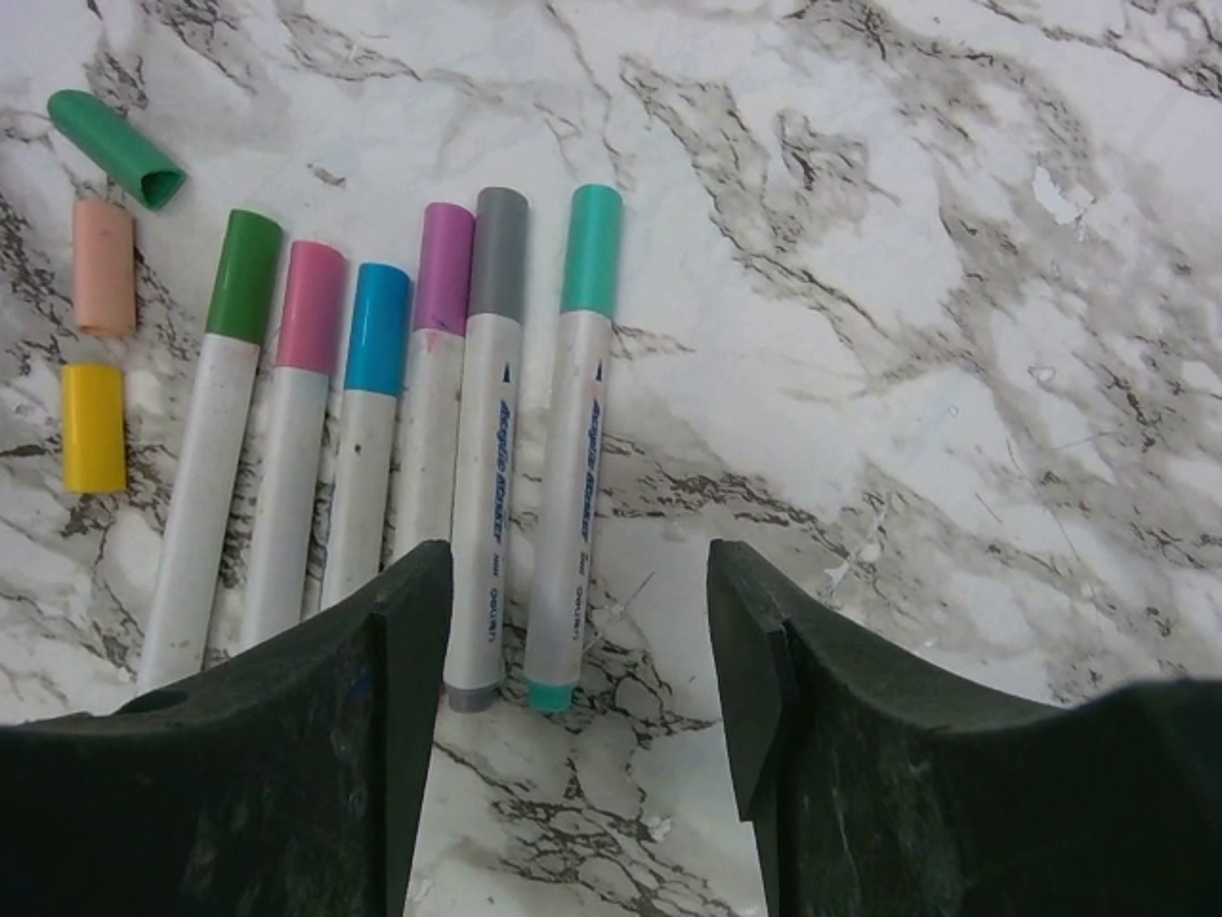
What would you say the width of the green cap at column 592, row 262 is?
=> 1.2 centimeters
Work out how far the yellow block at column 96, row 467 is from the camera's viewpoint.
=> 17.5 centimeters
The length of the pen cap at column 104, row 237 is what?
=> 3.2 centimeters
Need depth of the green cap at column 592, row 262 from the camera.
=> 17.5 centimeters
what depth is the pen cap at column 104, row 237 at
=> 17.6 centimeters
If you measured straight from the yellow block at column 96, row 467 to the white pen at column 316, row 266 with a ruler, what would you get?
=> 7.0 centimeters
